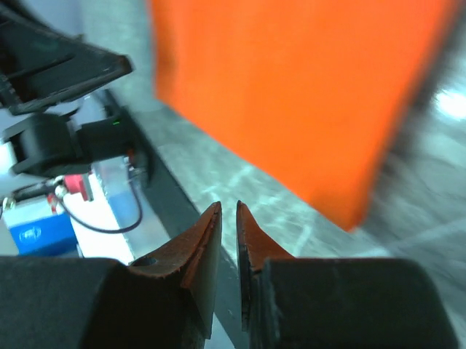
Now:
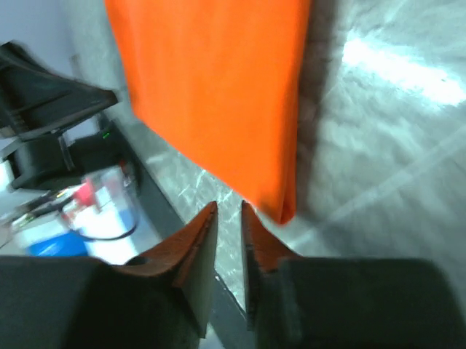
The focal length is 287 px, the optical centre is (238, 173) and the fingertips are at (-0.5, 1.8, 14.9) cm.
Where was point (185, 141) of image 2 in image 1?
[232, 133]
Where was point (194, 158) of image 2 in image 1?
[242, 153]
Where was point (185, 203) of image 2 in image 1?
[210, 201]
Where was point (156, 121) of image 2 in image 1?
[192, 108]
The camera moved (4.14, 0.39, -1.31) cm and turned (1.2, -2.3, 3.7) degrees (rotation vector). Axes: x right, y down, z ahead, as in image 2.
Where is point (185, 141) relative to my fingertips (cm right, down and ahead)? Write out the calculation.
Match in image 1: (232, 133)
Lens distortion: small
Without the rotation = (232, 133) rotated by (-1.2, 2.3, -3.7) degrees = (241, 139)
Shift in x = 241 - 185 = 56 px
Pixels from centre = 241 - 238 = 3 px
Depth = (focal length * move right - pixels from centre * move ahead) / shift = (287 * 4.14 - 3 * (-1.31)) / 56 = (1188.18 - (-3.93)) / 56 = 1192.11 / 56 = 21.3 cm
Right of the camera = (x - centre x) * depth / focal length = (185 - 238) * 21.3 / 287 = -3.9 cm
Down from the camera = (y - centre y) * depth / focal length = (141 - 173) * 21.3 / 287 = -2.4 cm
Offset = (right, down, depth) - fingertips = (-3.9, -2.4, 21.3) - (-0.5, 1.8, 14.9) = (-3.4, -4.2, 6.4) cm
Between the fingers? no
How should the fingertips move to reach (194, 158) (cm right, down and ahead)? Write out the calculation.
Match in image 1: (242, 153)
Lens distortion: small
Without the rotation = (242, 153) rotated by (-1.2, 2.3, -3.7) degrees = (252, 158)
Shift in x = 252 - 194 = 58 px
Pixels from centre = 252 - 238 = 14 px
Depth = (focal length * move right - pixels from centre * move ahead) / shift = (287 * 4.14 - 14 * (-1.31)) / 58 = (1188.18 - (-18.34)) / 58 = 1206.52 / 58 = 20.8 cm
Right of the camera = (x - centre x) * depth / focal length = (194 - 238) * 20.8 / 287 = -3.2 cm
Down from the camera = (y - centre y) * depth / focal length = (158 - 173) * 20.8 / 287 = -1.1 cm
Offset = (right, down, depth) - fingertips = (-3.2, -1.1, 20.8) - (-0.5, 1.8, 14.9) = (-2.7, -2.9, 5.9) cm
Between the fingers? no
